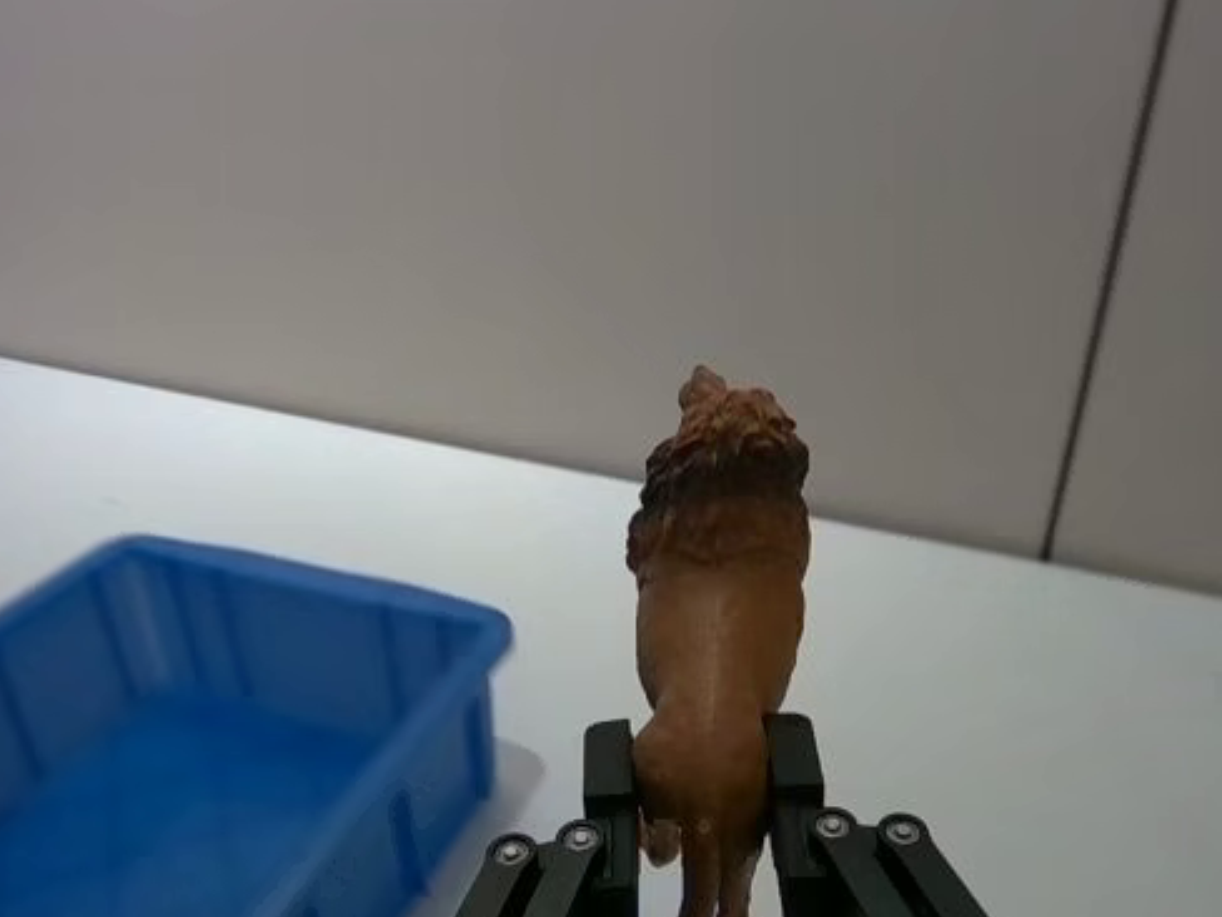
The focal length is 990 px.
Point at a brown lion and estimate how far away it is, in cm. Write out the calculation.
Pixel: (722, 575)
Endpoints: (637, 660), (795, 660)
Size in the image = 795 − 637 = 158 px
Actual size ≈ 2.6 cm
Depth = focal length × actual size ÷ size in the image = 990 × 2.6 ÷ 158 = 16.3 cm
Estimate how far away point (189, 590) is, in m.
0.389
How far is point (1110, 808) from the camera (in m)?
0.373
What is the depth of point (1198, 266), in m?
0.444
